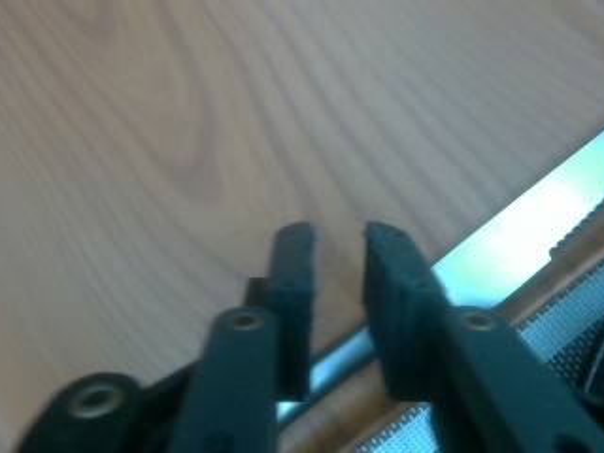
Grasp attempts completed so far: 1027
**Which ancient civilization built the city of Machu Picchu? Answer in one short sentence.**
The Inca civilization built Machu Picchu.

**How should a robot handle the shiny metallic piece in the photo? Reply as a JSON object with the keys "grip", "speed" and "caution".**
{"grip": "gentle but secure, across its narrow width", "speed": "slow", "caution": "its edges may be sharp, so avoid sliding along them"}

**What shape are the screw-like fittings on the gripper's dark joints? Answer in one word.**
Round

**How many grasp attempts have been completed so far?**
1027 grasp attempts

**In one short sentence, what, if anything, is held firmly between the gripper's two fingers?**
Nothing appears to be held firmly between the gripper's fingers.

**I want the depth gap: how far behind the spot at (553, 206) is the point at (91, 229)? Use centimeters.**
Around 2.4 cm.

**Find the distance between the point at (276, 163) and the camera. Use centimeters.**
Around 14.0 cm.

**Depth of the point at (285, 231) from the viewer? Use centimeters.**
Around 10.1 cm.

